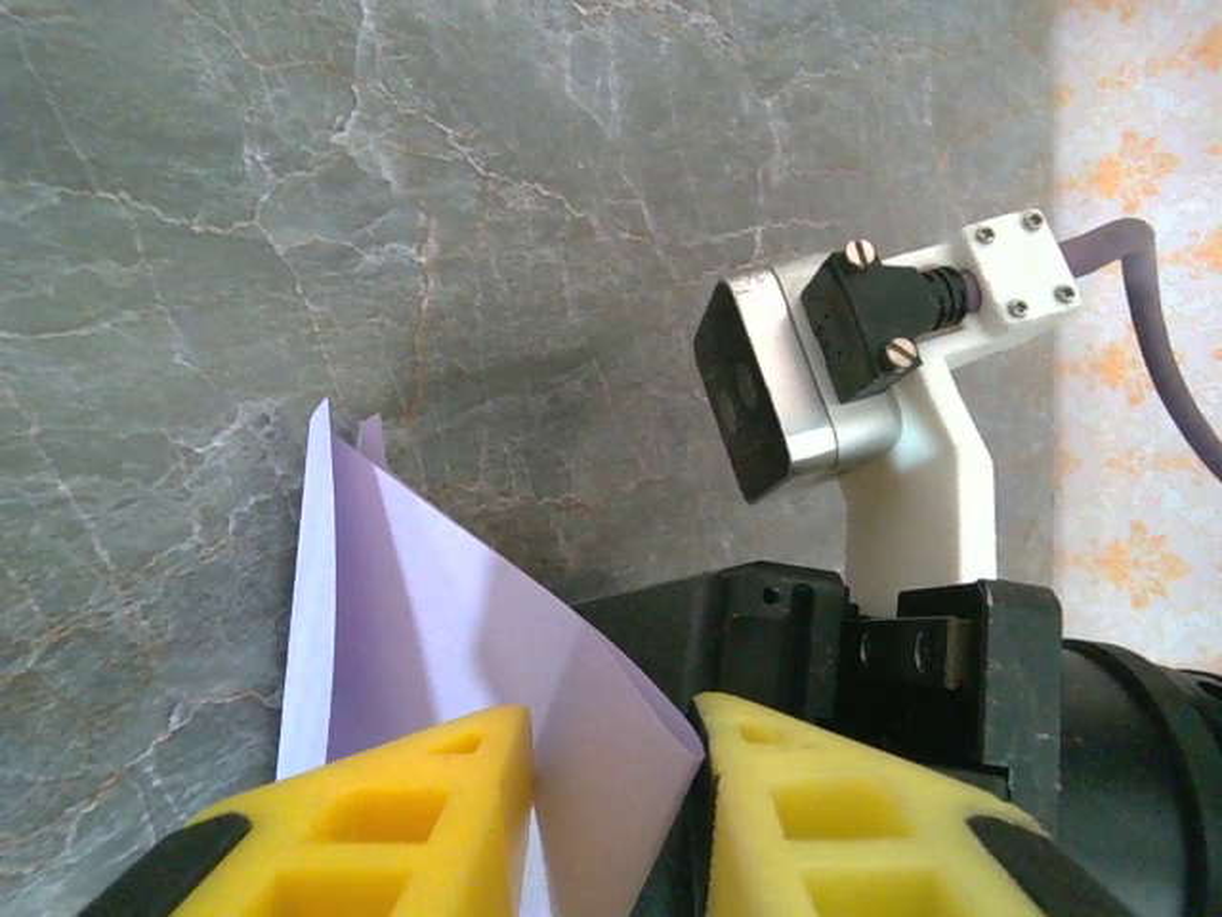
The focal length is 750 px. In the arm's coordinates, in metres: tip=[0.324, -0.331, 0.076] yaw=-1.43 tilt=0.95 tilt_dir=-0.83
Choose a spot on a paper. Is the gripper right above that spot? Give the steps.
Paper: at (430, 631)
Where the gripper would land: (603, 736)
Gap right in the image: about -0.005 m
Gap up in the image: about 0.011 m
Image right, in the arm's axes = (cos(yaw), sin(yaw)) = (cos(-1.43), sin(-1.43)) = (0.140, -0.990)
Image up, in the arm's axes = (-sin(yaw), cos(yaw)) = (0.990, 0.140)
Move = gap right * image right + gap up * image up = -0.005 * (0.140, -0.990) + 0.011 * (0.990, 0.140) = (0.010, 0.006) m
Goal = tip + move = (0.324, -0.331) + (0.010, 0.006) = (0.334, -0.325) m
Distance to move = sqrt(0.010^2 + 0.006^2) = 0.012 m
Lined up (within 0.02 m)? 0.012 < 0.02, so yes
